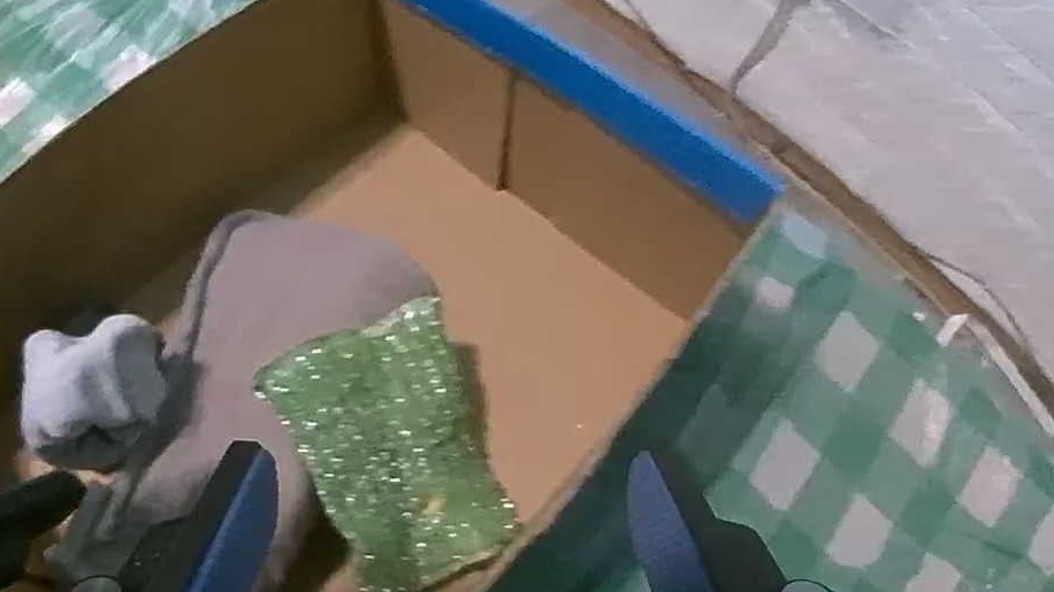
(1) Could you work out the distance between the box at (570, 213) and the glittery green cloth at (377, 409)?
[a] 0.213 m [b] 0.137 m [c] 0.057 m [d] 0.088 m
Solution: [b]
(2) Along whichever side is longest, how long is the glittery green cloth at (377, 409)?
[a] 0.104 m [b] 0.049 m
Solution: [a]
